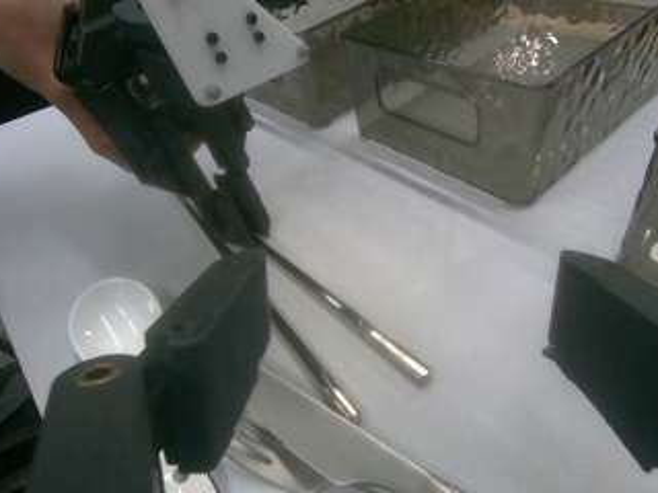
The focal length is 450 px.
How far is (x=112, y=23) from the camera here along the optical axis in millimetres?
181

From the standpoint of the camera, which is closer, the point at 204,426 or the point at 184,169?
the point at 204,426

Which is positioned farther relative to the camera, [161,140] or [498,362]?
[161,140]

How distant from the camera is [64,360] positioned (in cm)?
24.4

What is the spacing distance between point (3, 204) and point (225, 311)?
377mm

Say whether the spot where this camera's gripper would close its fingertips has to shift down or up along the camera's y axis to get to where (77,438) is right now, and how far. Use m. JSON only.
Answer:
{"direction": "down", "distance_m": 0.016}

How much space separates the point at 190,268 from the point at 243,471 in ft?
0.430

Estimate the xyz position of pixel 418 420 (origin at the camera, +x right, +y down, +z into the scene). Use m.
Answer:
(0.037, 0.072, 0.183)

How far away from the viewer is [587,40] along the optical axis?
1.312 ft

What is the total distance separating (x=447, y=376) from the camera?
194 millimetres

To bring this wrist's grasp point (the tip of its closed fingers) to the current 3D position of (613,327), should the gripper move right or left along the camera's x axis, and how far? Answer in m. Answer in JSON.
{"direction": "right", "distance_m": 0.030}

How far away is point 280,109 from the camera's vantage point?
15.43 inches

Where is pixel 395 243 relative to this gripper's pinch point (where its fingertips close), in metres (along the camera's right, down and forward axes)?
(0.020, -0.008, 0.148)

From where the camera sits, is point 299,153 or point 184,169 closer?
point 184,169

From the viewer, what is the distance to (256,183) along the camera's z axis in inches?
12.89

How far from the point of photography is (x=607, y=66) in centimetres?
23.8

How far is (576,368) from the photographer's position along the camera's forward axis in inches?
3.32

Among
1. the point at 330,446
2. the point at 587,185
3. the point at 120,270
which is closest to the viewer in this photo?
the point at 330,446

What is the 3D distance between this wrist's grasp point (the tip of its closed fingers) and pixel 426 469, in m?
0.101

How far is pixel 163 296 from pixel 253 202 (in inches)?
2.93

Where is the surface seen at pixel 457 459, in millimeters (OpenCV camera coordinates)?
(50, 83, 169)

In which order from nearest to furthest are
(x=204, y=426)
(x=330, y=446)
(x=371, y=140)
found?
(x=204, y=426) → (x=330, y=446) → (x=371, y=140)

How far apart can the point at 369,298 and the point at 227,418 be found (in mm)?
161

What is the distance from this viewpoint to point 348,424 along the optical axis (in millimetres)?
182

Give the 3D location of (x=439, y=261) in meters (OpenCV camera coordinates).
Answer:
(0.061, 0.009, 0.242)

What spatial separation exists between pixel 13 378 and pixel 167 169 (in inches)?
10.09

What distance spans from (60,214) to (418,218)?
260 millimetres
